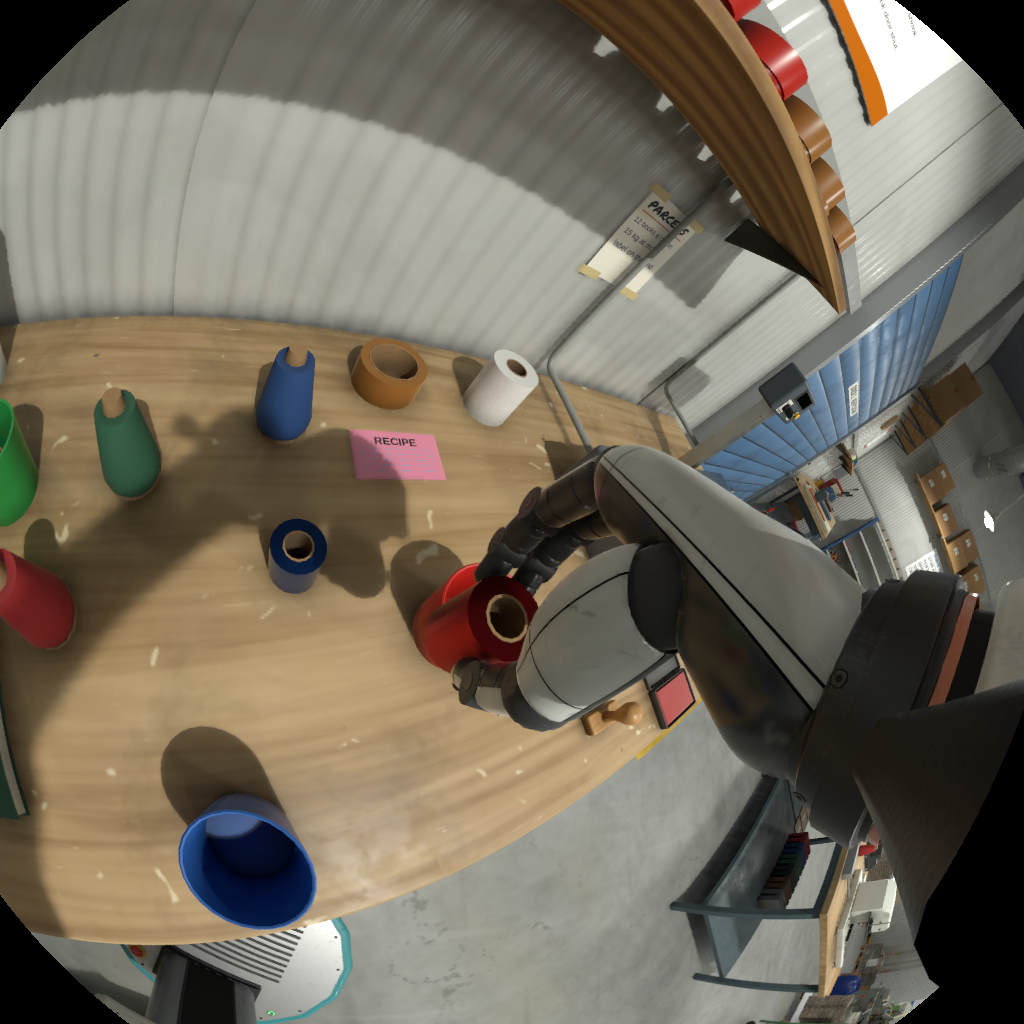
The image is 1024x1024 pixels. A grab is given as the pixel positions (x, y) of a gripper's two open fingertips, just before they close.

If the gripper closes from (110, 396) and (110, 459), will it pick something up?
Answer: Yes

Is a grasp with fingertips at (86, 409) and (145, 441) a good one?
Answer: Yes

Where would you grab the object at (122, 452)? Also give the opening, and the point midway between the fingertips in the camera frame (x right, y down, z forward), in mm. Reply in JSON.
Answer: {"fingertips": [[96, 456], [141, 390]], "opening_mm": 81, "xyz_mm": [-345, -80, 205]}

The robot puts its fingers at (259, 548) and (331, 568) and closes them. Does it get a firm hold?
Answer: Yes

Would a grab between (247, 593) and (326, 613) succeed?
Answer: No

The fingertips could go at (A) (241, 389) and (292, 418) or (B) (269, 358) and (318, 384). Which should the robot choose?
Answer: B

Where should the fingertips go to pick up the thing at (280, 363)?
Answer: [[262, 371], [322, 382]]

